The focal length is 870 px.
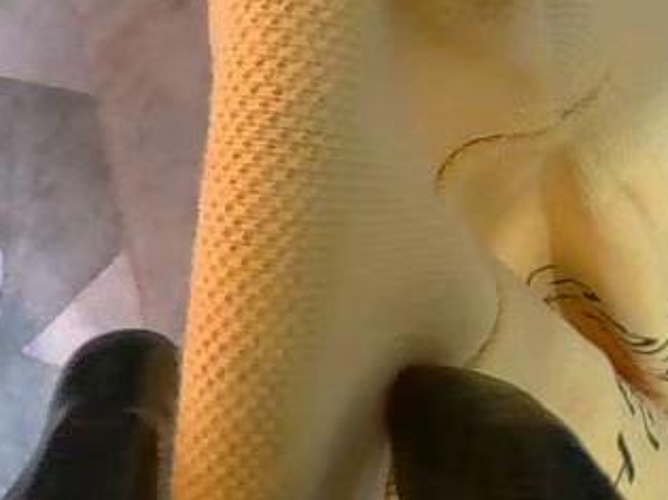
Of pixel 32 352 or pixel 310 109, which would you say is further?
pixel 32 352

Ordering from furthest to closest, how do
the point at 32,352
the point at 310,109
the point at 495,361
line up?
the point at 32,352, the point at 495,361, the point at 310,109

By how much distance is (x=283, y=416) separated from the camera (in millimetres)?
67

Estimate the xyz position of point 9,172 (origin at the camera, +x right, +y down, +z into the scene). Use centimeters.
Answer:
(-37.8, -9.1, 97.1)

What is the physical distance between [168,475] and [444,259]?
40mm

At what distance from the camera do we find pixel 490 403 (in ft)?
0.248

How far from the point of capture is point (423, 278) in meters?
0.088

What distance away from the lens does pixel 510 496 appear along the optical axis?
65 millimetres

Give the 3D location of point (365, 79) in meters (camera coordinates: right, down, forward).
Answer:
(0.002, -0.013, 0.069)

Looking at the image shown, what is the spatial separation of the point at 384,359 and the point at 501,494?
0.021 meters

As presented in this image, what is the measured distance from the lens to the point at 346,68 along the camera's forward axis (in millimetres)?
67

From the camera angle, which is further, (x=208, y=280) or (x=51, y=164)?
(x=51, y=164)

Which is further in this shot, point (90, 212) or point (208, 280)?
point (90, 212)

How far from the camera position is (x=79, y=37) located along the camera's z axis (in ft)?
3.225

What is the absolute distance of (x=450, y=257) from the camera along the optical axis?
0.313 feet

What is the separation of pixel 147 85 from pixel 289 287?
3.004 feet

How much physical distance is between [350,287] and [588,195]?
0.095 metres

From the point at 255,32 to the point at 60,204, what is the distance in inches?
36.43

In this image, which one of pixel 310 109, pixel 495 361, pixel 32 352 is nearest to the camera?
pixel 310 109

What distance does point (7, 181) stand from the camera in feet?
3.174

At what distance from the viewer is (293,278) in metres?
0.067

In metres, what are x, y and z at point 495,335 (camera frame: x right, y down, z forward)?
(0.021, 0.012, 0.115)

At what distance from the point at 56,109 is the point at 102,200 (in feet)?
0.438
